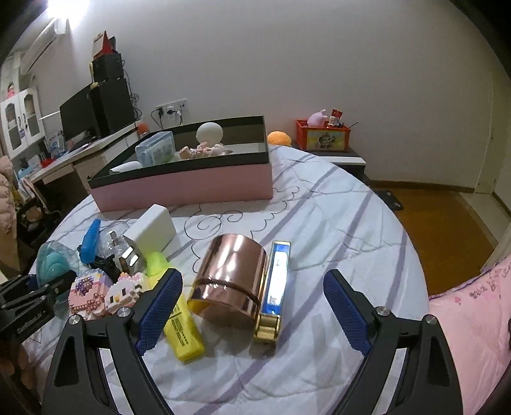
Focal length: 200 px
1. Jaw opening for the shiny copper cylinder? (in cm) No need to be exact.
4 centimeters
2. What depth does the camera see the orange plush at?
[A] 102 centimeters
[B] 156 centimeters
A
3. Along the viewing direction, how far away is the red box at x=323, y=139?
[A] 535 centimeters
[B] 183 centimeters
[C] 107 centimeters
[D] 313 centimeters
C
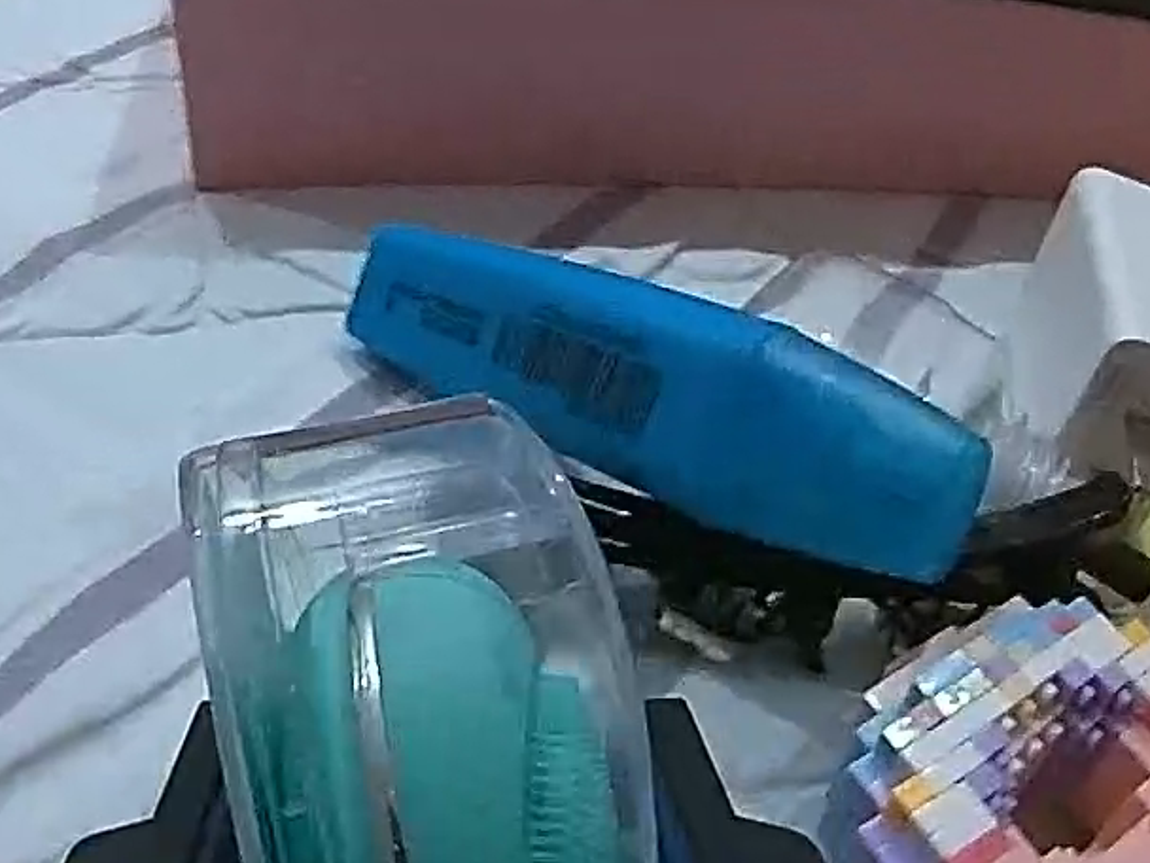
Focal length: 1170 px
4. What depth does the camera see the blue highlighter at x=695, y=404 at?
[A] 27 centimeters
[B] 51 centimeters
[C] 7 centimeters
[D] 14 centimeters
D
